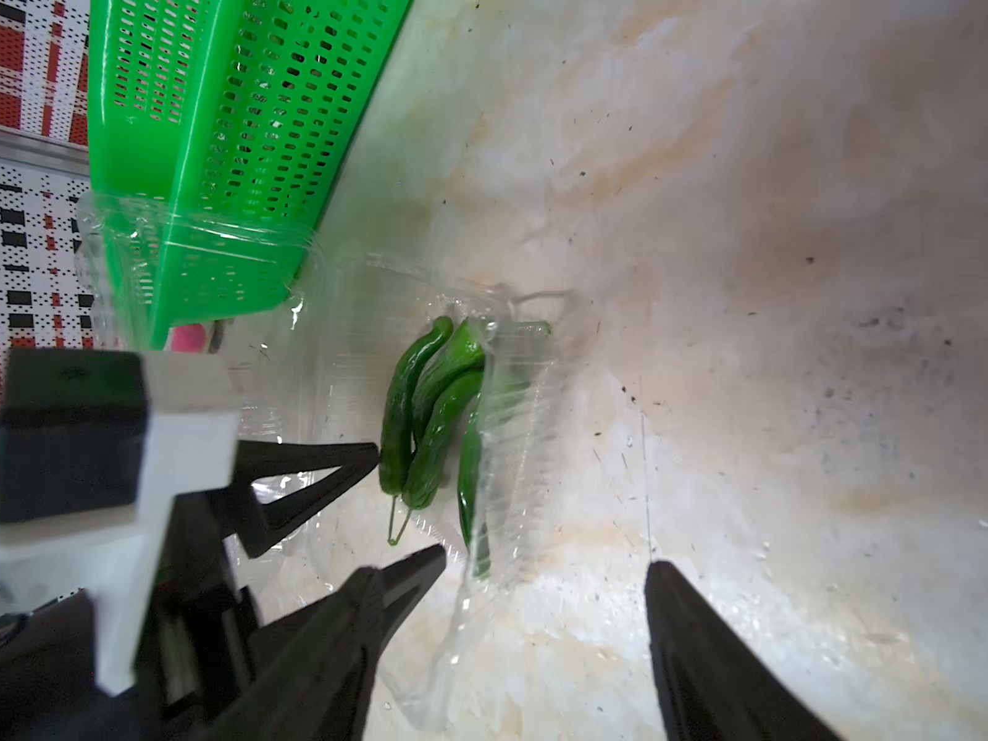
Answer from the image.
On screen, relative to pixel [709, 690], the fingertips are higher.
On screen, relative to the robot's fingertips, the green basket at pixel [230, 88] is higher.
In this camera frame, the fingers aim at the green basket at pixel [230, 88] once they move up.
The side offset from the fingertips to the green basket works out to 13.8 centimeters to the left.
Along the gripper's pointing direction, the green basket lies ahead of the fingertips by 17.5 centimeters.
